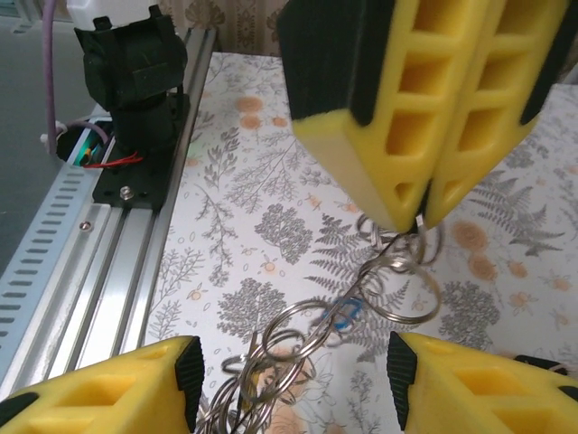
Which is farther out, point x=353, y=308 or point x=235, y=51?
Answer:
Point x=235, y=51, it's more distant.
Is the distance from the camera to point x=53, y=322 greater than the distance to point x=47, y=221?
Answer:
No.
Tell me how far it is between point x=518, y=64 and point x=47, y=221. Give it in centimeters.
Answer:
Roughly 39.5 cm in a straight line.
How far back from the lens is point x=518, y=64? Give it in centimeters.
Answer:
Point x=518, y=64 sits about 7.4 cm away.
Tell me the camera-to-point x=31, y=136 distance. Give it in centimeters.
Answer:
I'd say 41.3 cm.
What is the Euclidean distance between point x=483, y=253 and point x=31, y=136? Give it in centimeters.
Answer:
Straight line: 53.2 cm.
